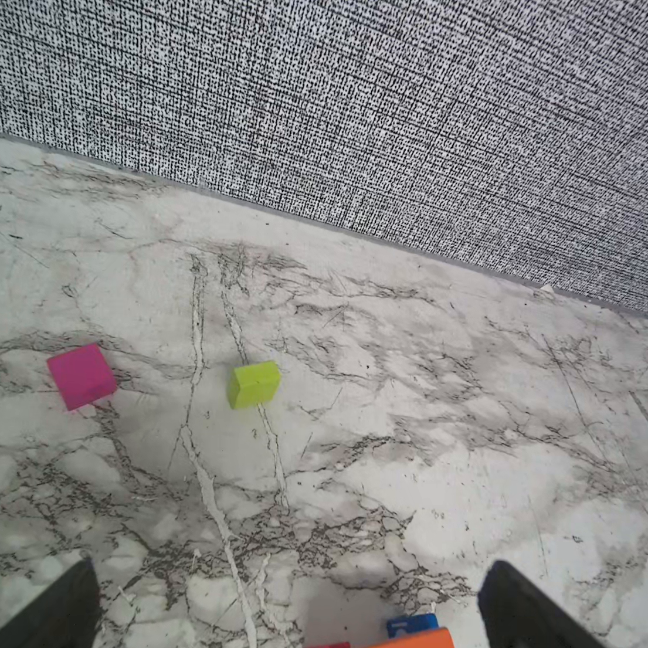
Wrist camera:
Does the right side of the frame lie nearer to the magenta cube seen at (80, 370) than the left side does?
No.

When the gripper slides sideways to push the magenta cube seen at (80, 370), which side of the gripper trails, left or right, from the camera's view?
Right.

